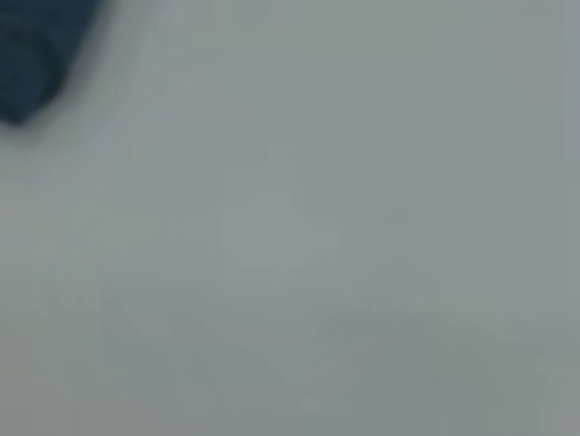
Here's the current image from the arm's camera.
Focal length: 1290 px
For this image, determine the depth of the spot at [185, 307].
0.479 m

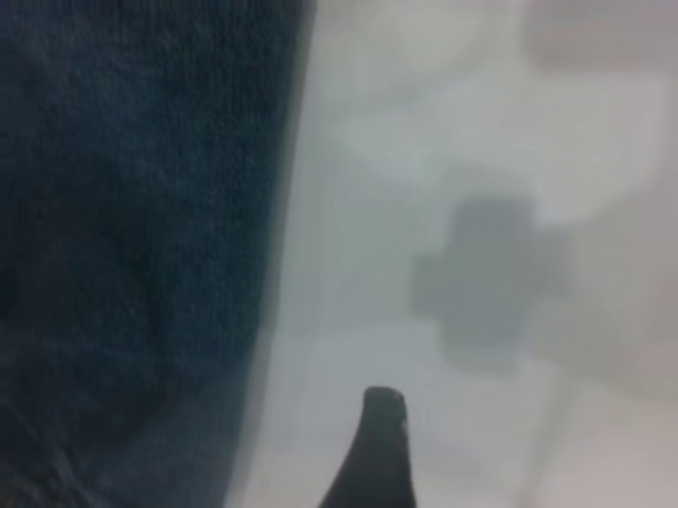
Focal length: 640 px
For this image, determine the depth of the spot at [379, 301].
0.232 m

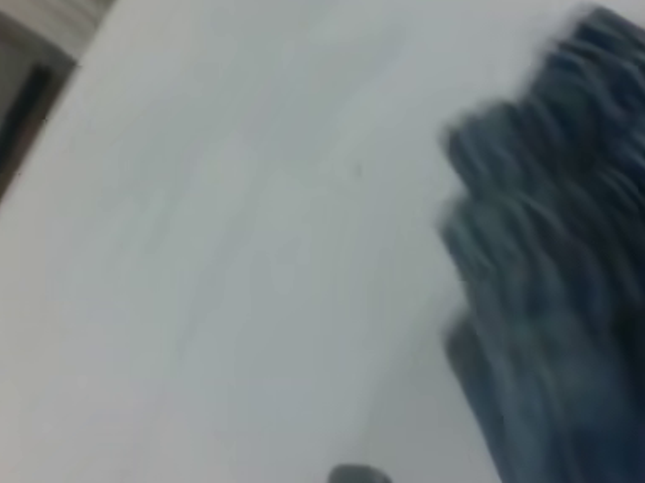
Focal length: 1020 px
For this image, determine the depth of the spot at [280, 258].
0.458 m

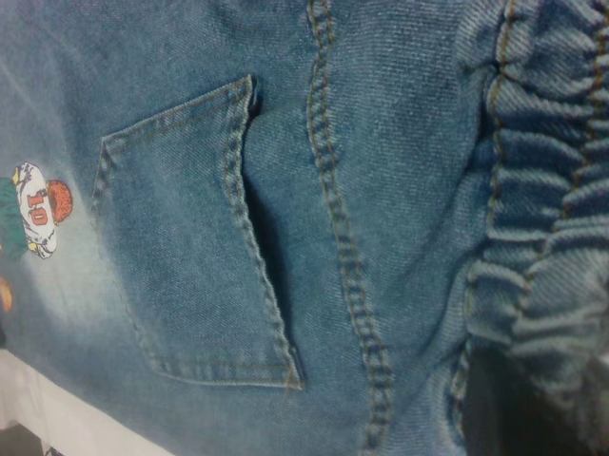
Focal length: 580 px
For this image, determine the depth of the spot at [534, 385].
0.124 m

